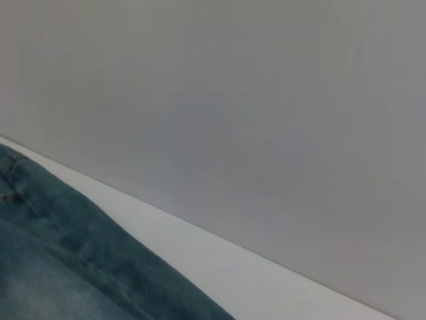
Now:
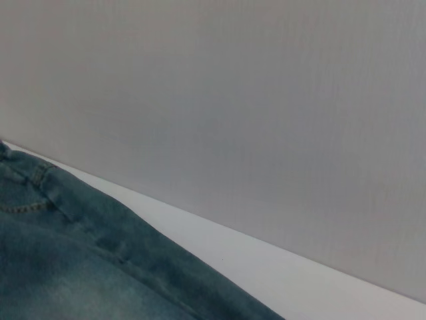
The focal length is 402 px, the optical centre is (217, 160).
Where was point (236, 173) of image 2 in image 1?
[214, 172]
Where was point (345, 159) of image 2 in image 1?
[323, 165]
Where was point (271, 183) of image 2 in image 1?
[249, 185]
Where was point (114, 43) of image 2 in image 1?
[95, 31]
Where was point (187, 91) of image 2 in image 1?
[168, 85]
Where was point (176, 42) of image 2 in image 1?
[159, 35]
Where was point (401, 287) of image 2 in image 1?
[371, 296]
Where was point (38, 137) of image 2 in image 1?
[14, 122]
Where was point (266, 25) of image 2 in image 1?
[251, 25]
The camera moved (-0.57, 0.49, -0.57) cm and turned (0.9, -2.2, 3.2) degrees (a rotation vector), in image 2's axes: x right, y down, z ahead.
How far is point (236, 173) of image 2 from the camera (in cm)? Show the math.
Same point in image 1: (214, 172)
Lens distortion: small
With the camera's turn undone = (214, 172) rotated by (-0.9, 2.2, -3.2) degrees = (230, 178)
Shift in x = 230 - 236 = -6 px, too small to triangulate
Depth: about 37.0 cm
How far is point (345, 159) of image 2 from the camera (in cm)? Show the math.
Same point in image 1: (323, 165)
Lens distortion: small
With the camera's turn undone = (323, 165) rotated by (-0.9, 2.2, -3.2) degrees = (340, 165)
Shift in y = 165 - 159 = 6 px, too small to triangulate
Depth: about 31.0 cm
